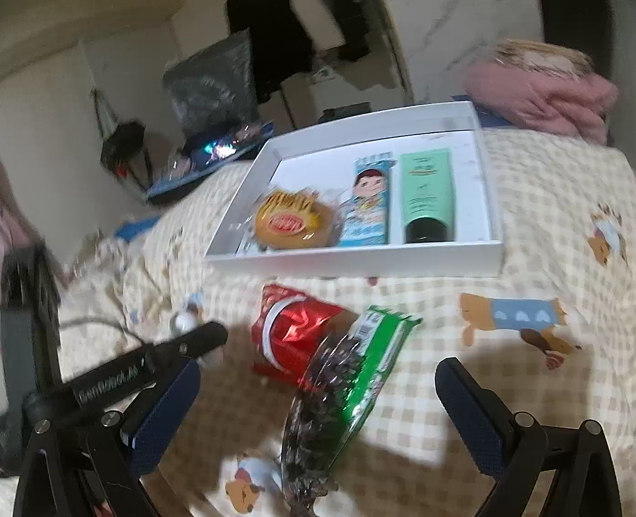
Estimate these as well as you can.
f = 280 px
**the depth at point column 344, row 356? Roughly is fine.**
6 inches.

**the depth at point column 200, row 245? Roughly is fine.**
14 inches.

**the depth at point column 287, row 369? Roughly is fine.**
7 inches.

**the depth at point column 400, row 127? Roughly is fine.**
11 inches.

